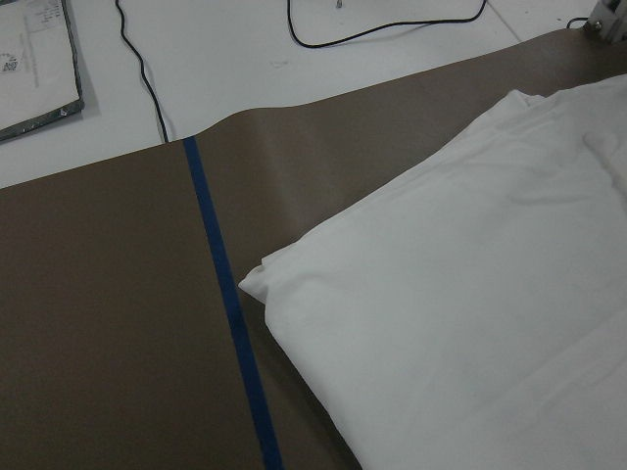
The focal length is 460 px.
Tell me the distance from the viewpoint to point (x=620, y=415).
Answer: Roughly 25.7 cm
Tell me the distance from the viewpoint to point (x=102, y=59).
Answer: Roughly 57.0 cm
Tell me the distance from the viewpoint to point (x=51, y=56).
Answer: Roughly 56.9 cm
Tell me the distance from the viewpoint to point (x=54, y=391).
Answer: Roughly 27.6 cm
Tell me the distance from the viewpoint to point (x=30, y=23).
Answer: Roughly 60.2 cm
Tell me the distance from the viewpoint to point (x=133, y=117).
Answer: Roughly 51.8 cm
